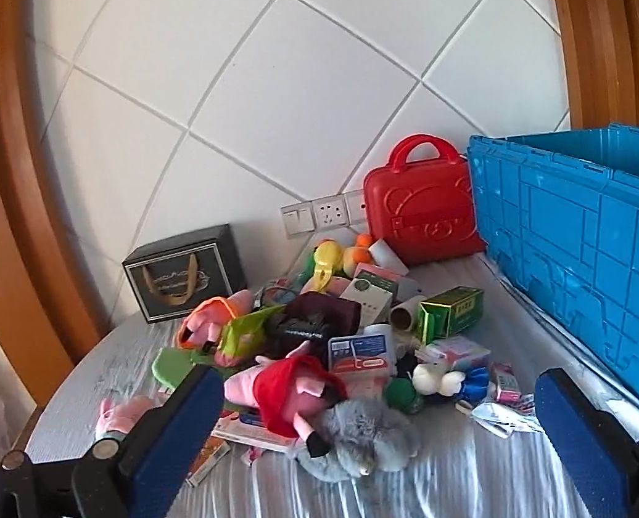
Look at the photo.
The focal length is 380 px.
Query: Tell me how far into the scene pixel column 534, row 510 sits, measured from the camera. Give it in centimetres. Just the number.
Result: 29.9
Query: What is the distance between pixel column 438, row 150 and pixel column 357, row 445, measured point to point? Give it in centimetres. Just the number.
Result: 66.8
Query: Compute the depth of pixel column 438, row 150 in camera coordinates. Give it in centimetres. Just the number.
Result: 81.8
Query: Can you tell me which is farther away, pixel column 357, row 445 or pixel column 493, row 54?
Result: pixel column 493, row 54
